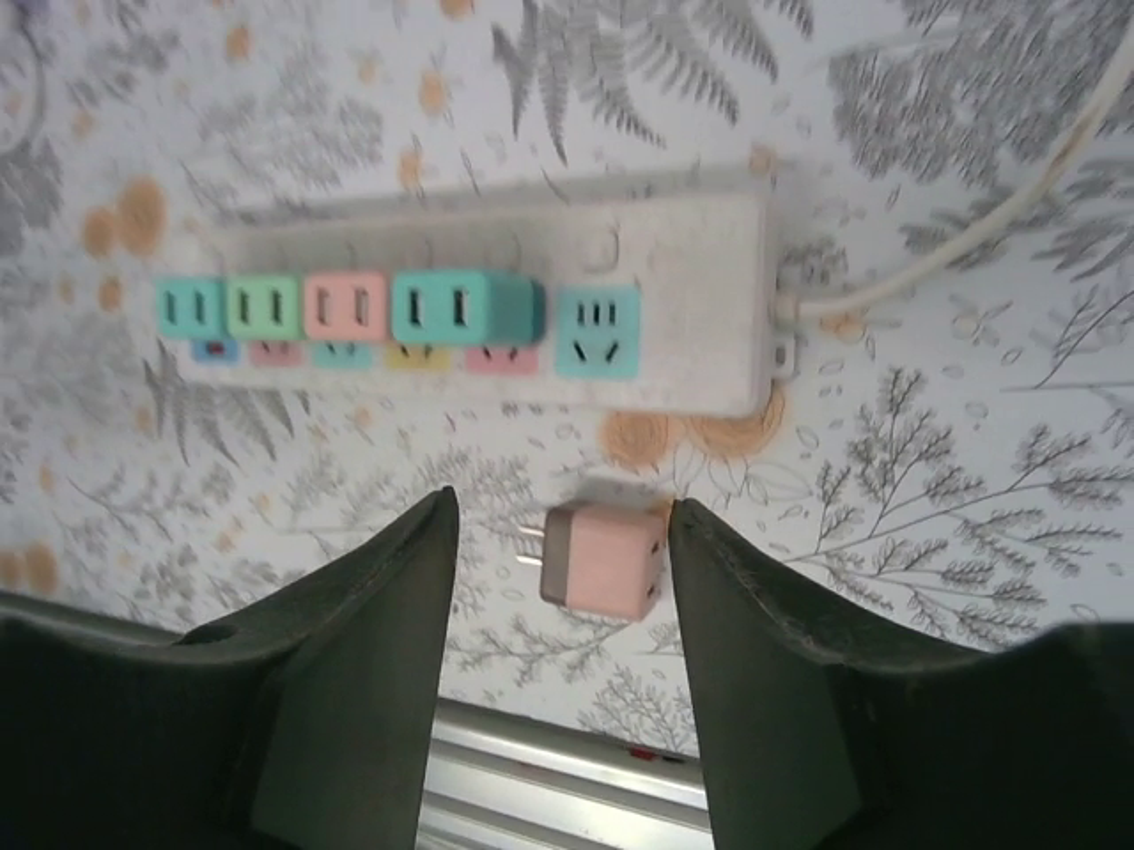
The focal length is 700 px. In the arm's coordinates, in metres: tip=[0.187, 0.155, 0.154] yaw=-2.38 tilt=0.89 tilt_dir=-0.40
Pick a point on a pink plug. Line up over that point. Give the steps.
Pink plug: pixel (599, 562)
Spot straight below the gripper: (726, 447)
Error right in the picture ≈ -0.042 m
Error up in the picture ≈ -0.046 m
Picture right, in the arm's axes = (cos(yaw), sin(yaw)) = (cos(-2.38), sin(-2.38)) = (-0.724, -0.690)
Picture up, in the arm's axes = (-sin(yaw), cos(yaw)) = (0.690, -0.724)
Move = error right · picture right + error up · picture up = -0.042 · (-0.724, -0.690) + (-0.046) · (0.690, -0.724) = (-0.001, 0.062) m
Goal = tip + move = (0.187, 0.155) + (-0.001, 0.062) = (0.186, 0.217) m
Length of the move = √((-0.001)² + 0.062²) = 0.062 m
Lined up already (within 0.02 m)? 0.062 ≥ 0.02, so no
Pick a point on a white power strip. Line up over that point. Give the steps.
White power strip: pixel (695, 252)
Spot straight below the gripper: (726, 447)
Error right in the picture ≈ -0.005 m
Error up in the picture ≈ 0.072 m
Picture right, in the arm's axes = (cos(yaw), sin(yaw)) = (cos(-2.38), sin(-2.38)) = (-0.724, -0.690)
Picture up, in the arm's axes = (-sin(yaw), cos(yaw)) = (0.690, -0.724)
Move = error right · picture right + error up · picture up = -0.005 · (-0.724, -0.690) + 0.072 · (0.690, -0.724) = (0.053, -0.049) m
Goal = tip + move = (0.187, 0.155) + (0.053, -0.049) = (0.240, 0.106) m
Length of the move = √(0.053² + (-0.049)²) = 0.072 m
Lined up already (within 0.02 m)? 0.072 ≥ 0.02, so no
